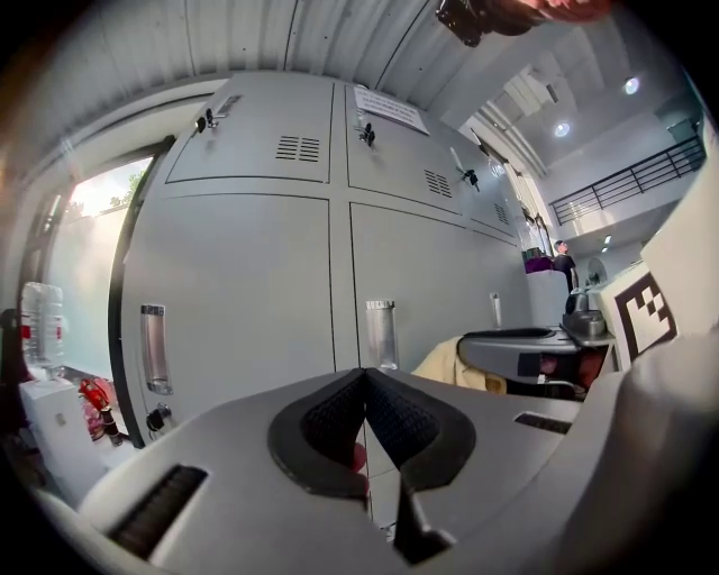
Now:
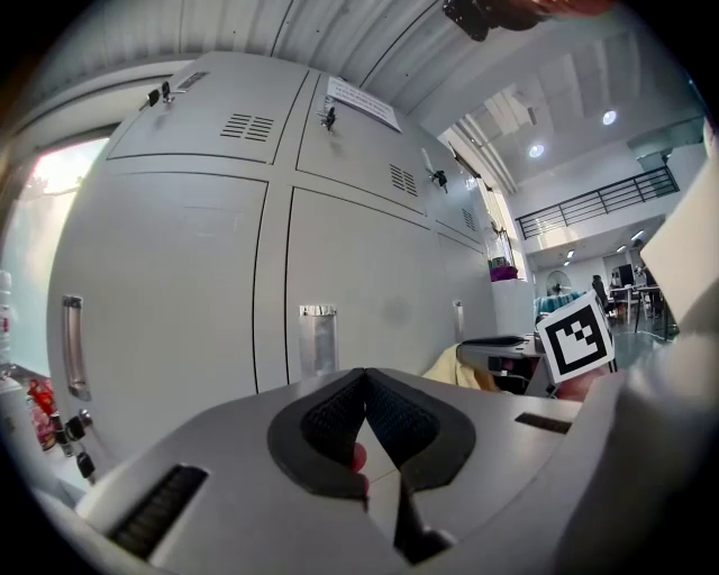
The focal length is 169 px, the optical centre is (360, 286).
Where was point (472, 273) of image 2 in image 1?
[507, 266]
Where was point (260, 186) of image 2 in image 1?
[321, 204]
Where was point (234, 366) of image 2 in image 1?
[316, 356]
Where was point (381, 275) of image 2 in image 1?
[428, 274]
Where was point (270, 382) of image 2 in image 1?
[344, 367]
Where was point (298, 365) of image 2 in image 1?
[367, 355]
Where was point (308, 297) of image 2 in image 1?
[372, 295]
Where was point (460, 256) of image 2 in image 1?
[495, 251]
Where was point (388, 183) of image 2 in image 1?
[425, 189]
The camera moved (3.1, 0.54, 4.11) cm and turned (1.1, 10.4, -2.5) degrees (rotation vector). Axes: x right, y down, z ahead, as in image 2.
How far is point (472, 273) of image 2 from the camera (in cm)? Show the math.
Match in image 1: (507, 266)
Lens distortion: too large to triangulate
Depth ≈ 39.1 cm
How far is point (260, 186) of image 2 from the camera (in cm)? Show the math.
Match in image 1: (321, 204)
Lens distortion: too large to triangulate
Depth ≈ 16.4 cm
